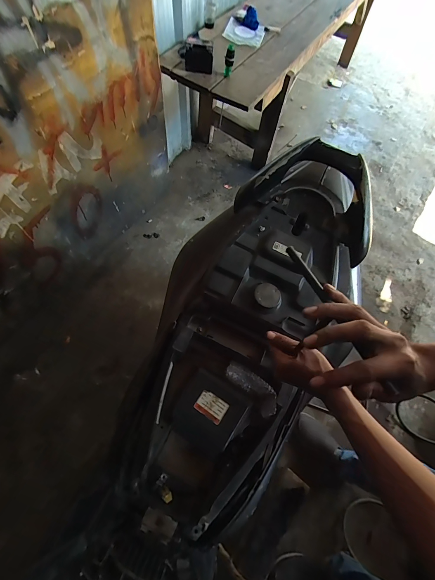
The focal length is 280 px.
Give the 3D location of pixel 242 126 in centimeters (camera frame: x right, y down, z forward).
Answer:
(14.0, -91.8, 155.7)

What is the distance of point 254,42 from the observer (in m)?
1.298

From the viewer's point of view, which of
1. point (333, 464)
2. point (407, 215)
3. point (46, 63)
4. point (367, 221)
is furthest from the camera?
point (407, 215)

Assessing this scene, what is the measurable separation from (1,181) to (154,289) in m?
0.714

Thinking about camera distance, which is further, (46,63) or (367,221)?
(46,63)

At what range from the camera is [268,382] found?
0.550 meters

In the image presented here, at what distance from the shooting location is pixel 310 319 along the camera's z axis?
0.570 meters

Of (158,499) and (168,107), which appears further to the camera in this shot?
(168,107)

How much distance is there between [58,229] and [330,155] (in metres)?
0.978

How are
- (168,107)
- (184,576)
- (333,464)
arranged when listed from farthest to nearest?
(168,107) → (333,464) → (184,576)

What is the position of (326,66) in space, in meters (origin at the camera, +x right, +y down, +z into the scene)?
(0.864, -1.769, 2.197)

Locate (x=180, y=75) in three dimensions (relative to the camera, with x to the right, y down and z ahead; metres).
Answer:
(-0.153, -0.889, 1.149)

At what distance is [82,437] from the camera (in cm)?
104.5

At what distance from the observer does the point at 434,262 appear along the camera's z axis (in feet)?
4.972

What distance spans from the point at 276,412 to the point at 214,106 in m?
1.665

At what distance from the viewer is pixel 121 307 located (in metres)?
1.318

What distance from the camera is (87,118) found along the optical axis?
91.2 cm

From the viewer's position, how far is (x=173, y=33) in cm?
120.6

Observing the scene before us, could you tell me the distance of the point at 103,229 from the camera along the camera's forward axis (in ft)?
4.186

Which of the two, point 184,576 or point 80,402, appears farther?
point 80,402

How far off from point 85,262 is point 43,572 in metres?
1.113

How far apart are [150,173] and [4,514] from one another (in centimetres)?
142.3

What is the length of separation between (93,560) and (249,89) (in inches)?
57.58
